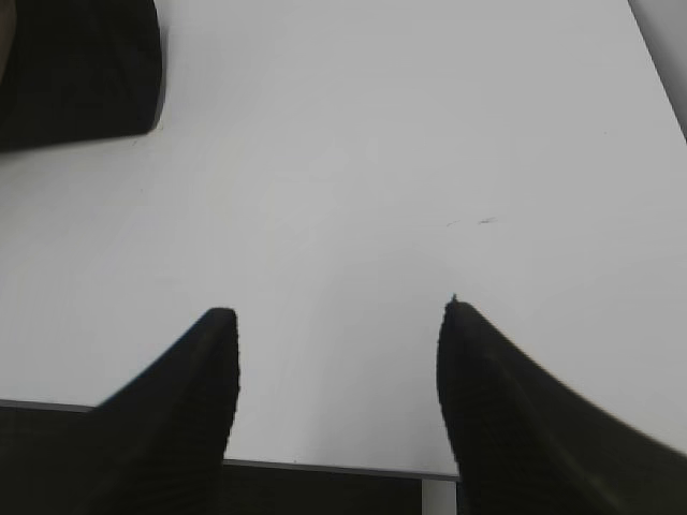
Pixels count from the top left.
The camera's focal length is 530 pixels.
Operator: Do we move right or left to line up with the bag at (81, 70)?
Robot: Left
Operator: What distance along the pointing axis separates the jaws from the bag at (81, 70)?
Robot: 0.301 m
